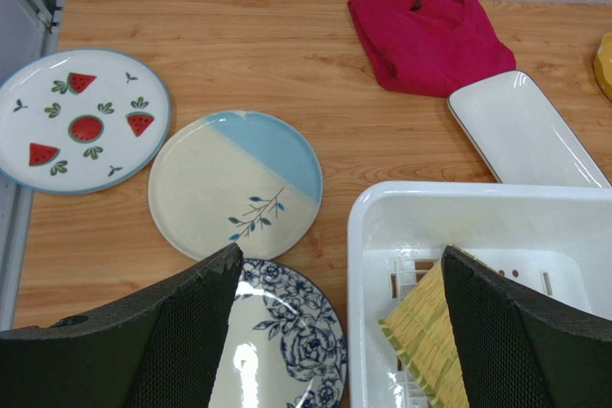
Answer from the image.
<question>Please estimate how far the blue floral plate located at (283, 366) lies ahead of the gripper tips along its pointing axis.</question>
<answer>3.9 cm</answer>
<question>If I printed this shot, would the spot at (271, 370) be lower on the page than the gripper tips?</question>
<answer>yes</answer>
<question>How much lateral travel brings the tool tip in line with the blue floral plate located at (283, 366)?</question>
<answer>6.3 cm to the left</answer>
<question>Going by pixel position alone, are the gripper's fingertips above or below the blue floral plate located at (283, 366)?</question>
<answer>above</answer>
